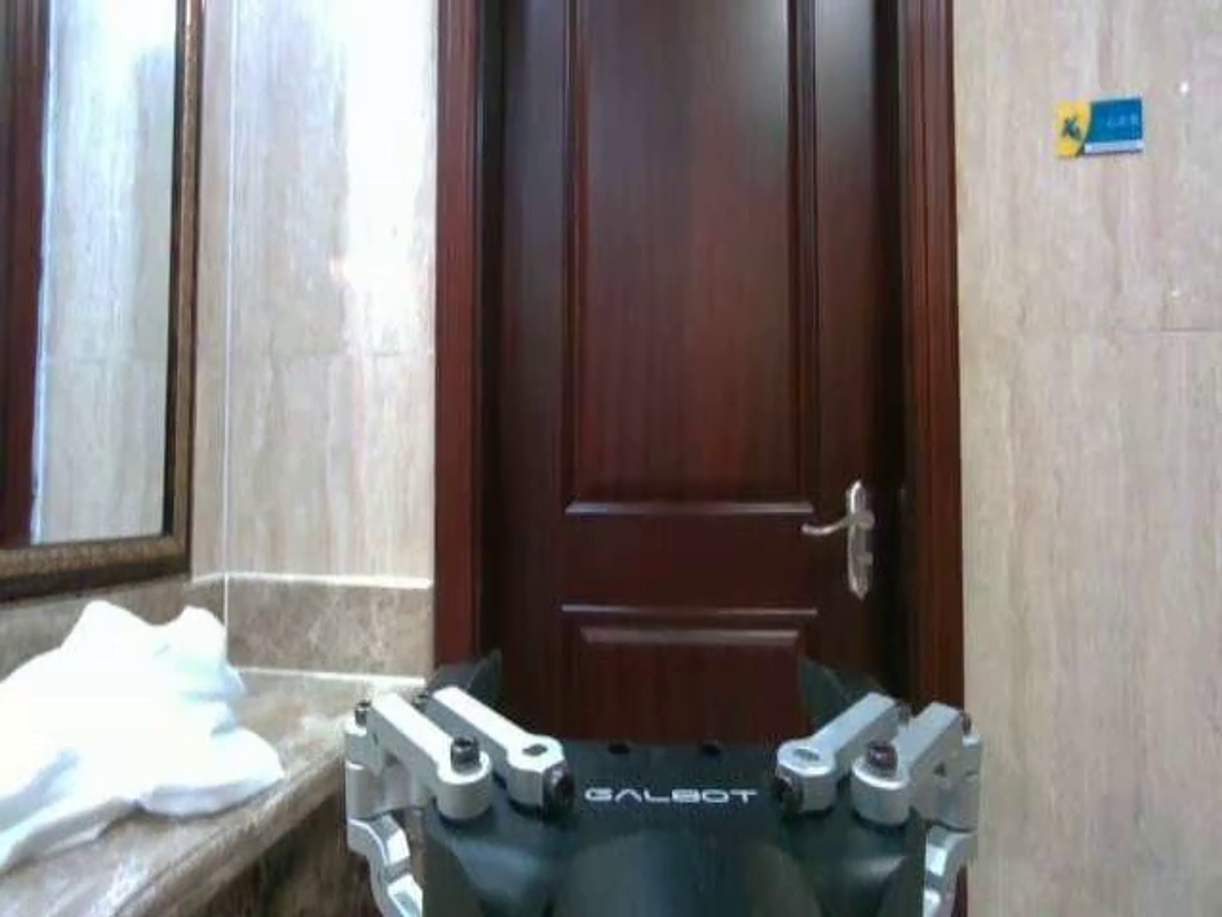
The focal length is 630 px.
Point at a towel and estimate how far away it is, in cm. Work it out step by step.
Location: (115, 738)
Edges: (84, 610), (139, 809)
Apparent size = sqrt((139 - 84)^2 + (809 - 610)^2) = 206 px
Physical size ≈ 20.3 cm
Distance = focal length * physical size / apparent size = 630 * 20.3 / 206 = 62.1 cm
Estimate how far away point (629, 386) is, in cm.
109.8
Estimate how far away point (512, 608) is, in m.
1.105
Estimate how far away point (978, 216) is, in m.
0.952
